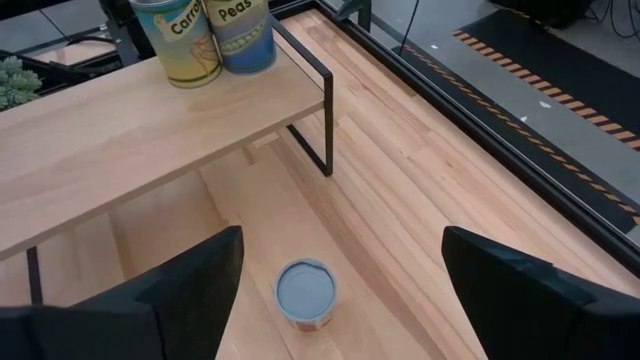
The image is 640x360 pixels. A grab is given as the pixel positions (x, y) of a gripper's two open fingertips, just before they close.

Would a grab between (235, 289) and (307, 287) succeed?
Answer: No

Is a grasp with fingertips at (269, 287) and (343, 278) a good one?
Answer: Yes

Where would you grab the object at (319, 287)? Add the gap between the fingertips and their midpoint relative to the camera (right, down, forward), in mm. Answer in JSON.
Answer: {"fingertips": [[270, 308], [344, 287]], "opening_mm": 85, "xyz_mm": [-10, 129, 360]}

